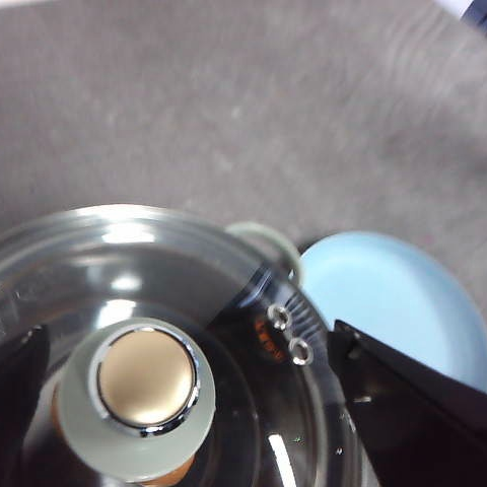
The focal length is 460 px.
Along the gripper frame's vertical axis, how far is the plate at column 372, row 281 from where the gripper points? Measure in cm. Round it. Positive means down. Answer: 13
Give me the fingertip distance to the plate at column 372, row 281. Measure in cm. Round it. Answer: 39
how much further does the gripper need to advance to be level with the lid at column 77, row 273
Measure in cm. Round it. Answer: 15
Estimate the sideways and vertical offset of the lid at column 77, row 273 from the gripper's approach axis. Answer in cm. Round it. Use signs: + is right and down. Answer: [-7, 5]
